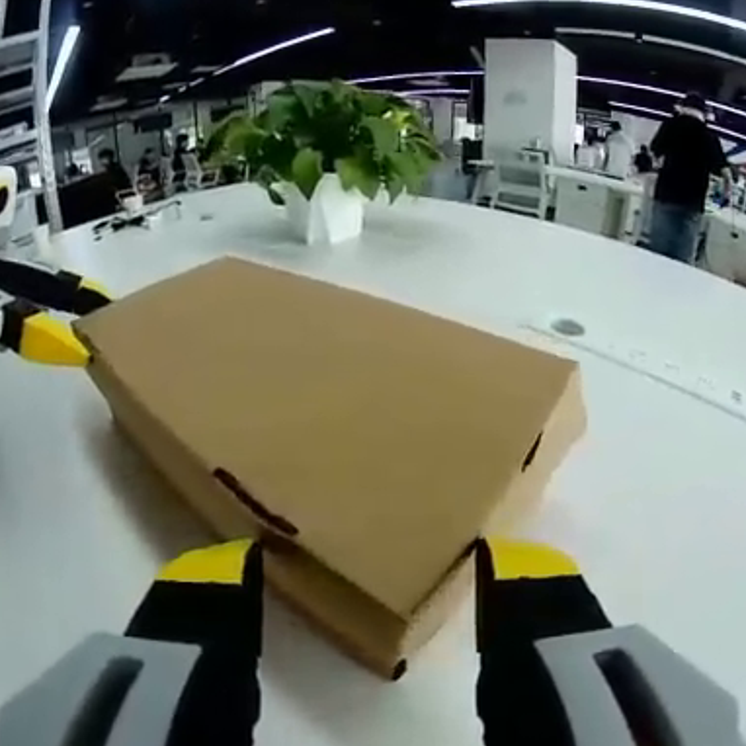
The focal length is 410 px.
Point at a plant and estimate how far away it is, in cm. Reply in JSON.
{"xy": [319, 127], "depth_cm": 55.3}
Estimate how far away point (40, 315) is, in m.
0.18
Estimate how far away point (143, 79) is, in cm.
459.0
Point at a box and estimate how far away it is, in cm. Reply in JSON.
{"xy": [350, 428], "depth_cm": 14.5}
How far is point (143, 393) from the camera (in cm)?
17.2
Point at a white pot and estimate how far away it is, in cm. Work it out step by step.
Position in the image: (329, 219)
Edge pixels: (290, 218), (366, 200)
Apparent span = √((366 − 290)² + (218 − 200)²) = 78 px
Physical span ≈ 13.9 cm
Depth = focal length × physical span / apparent span = 410 × 13.9 / 78 = 73.1 cm
